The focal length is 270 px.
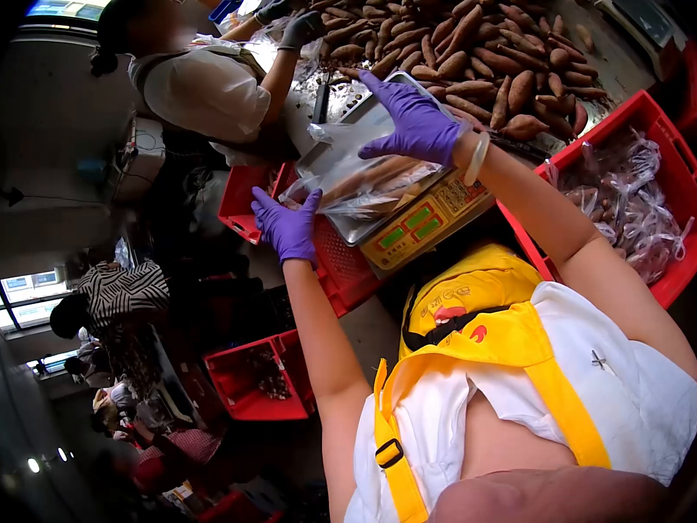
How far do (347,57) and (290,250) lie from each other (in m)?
0.637

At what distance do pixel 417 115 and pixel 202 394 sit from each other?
5.704 ft

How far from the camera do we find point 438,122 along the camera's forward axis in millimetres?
259

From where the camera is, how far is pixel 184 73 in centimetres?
36.7

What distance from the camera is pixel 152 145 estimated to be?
4.373 feet

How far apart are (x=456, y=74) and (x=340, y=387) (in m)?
0.694

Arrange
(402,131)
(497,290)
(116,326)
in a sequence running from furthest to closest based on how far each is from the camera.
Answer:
(116,326) → (497,290) → (402,131)

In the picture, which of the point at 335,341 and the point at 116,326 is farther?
the point at 116,326

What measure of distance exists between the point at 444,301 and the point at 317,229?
73.2cm

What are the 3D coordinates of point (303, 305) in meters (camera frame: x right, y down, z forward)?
(-0.067, 0.066, 0.390)

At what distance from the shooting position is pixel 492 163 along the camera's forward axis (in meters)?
0.257

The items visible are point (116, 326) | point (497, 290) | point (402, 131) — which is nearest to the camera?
point (402, 131)

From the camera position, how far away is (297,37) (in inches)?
18.80

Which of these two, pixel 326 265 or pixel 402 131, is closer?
pixel 402 131

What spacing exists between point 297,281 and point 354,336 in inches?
53.58

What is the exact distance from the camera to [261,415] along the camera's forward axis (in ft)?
5.005

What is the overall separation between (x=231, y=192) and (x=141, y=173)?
2.329 feet

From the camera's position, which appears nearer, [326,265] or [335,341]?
[335,341]

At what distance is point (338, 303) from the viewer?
93.9cm

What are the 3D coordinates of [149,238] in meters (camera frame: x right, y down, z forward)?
(-1.427, -0.164, 1.530)

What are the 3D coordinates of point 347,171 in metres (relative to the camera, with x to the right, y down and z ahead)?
(-0.004, -0.184, 0.528)

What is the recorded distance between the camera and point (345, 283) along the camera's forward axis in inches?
37.30

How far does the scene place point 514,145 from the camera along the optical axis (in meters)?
0.480
